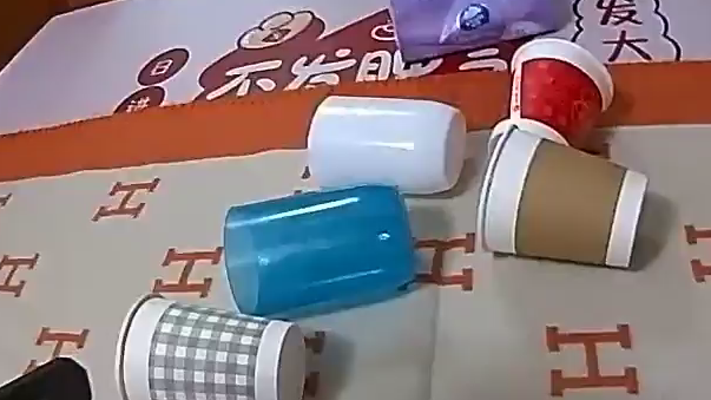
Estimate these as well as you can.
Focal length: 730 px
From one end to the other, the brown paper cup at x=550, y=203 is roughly 8.8 cm.
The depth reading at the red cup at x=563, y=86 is 45.2 cm.
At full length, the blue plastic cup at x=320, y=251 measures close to 11.0 cm.
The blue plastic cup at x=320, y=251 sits 41.2 cm from the camera.
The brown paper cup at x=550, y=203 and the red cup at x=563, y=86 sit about 10.2 cm from each other.
